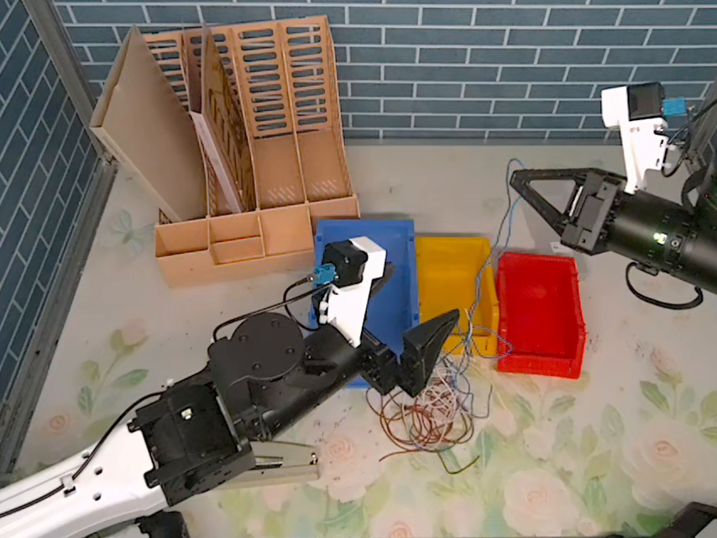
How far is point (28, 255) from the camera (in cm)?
100.3
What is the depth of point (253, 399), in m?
0.486
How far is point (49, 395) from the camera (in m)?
0.915
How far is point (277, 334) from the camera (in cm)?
48.0
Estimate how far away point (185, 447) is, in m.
0.490
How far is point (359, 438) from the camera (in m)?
0.869
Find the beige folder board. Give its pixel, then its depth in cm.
(139, 113), 99.0 cm
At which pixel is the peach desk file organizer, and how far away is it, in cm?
(250, 111), 116.1 cm
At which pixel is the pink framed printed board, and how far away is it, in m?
(215, 127), 0.904 m
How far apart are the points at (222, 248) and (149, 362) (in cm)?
20.3
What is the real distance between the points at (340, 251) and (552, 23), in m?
0.725
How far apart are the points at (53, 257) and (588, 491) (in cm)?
94.1
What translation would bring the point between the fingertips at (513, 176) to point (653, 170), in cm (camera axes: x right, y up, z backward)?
10.3, 0.4, 6.3
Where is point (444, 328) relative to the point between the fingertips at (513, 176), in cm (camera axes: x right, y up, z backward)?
-6.3, -14.4, -1.3
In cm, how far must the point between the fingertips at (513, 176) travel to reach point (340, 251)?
18.0
